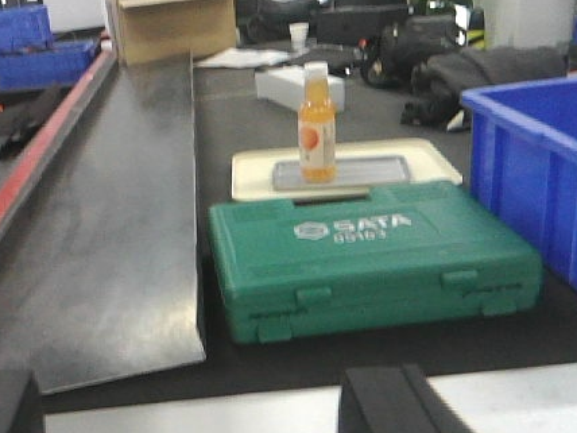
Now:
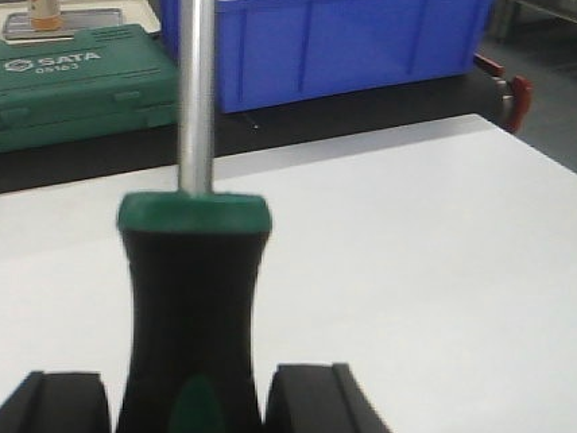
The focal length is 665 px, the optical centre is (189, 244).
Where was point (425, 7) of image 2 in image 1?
out of view
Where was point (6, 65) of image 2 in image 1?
[296, 231]
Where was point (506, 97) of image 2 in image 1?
out of view
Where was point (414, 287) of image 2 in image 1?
out of view
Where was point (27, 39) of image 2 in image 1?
[300, 192]
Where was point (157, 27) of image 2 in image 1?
[456, 179]
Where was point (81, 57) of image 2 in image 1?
[387, 222]
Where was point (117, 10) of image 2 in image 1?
[399, 157]
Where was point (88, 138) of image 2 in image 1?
[400, 326]
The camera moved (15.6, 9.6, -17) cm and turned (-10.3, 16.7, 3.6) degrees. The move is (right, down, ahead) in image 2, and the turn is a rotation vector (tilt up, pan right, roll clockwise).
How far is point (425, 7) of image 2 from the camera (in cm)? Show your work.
Same point in image 1: out of view, so can't triangulate
Estimated depth ≈ 100.7 cm
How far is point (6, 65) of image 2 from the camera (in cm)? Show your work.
Same point in image 1: (296, 231)
Lens distortion: small
Corrected for the turn = (296, 231) rotated by (10.3, -16.7, -3.6) degrees = (96, 109)
Disparity in x = 96 - 6 = 90 px
Pixels from centre = 96 - 189 = -93 px
Depth = (focal length × move right - pixels from centre × move ahead) / disparity = (665 × 15.6 - (-93) × (-17)) / 90 = (10374 - 1581) / 90 = 8793 / 90 = 97.7 cm
